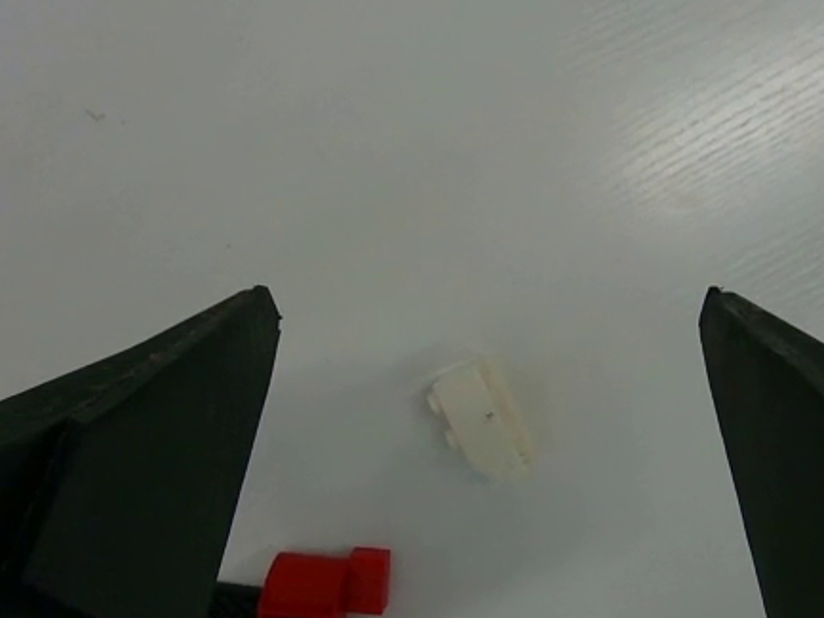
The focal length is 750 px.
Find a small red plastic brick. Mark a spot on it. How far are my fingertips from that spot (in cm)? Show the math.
Where the fingertips would meet: at (485, 307), depth ≈ 14.9 cm
Small red plastic brick: at (311, 592), depth ≈ 29.9 cm
Forward = object depth − fingertip depth = 29.9 − 14.9 = 15.0 cm
Right of the fingertips ≈ -7.7 cm
Down from the fingertips ≈ 13.5 cm
Distance = √(forward² + right² + down²) = √(15.0² + (-7.7)² + 13.5²) = 21.6 cm
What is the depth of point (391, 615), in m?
0.317
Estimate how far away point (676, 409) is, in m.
0.313
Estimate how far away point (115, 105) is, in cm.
33.8
